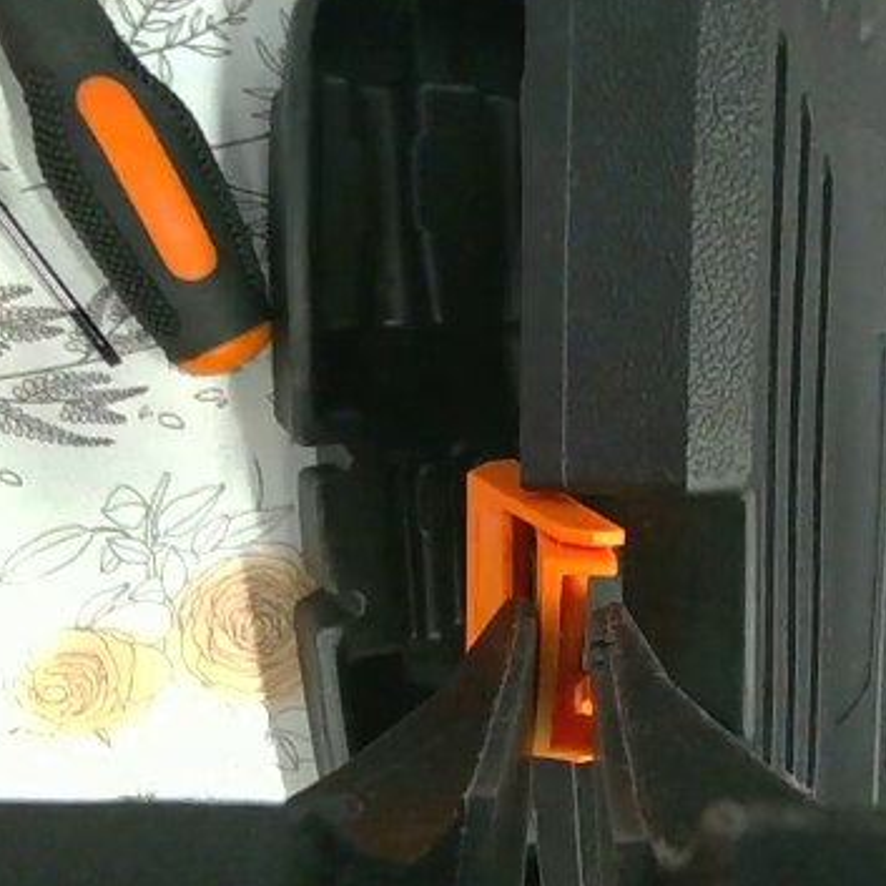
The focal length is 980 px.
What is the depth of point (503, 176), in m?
0.22
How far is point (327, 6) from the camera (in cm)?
19.9
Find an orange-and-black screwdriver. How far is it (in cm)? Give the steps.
Pixel: (124, 159)
Endpoints: (36, 150), (158, 80)
Apparent size = sqrt((158 - 36)^2 + (150 - 80)^2) = 141 px
True size ≈ 2.6 cm
Depth = focal length * true size / apparent size = 980 * 2.6 / 141 = 18.1 cm
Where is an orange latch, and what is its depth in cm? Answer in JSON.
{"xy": [538, 548], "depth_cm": 14.8}
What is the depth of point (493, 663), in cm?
11.6
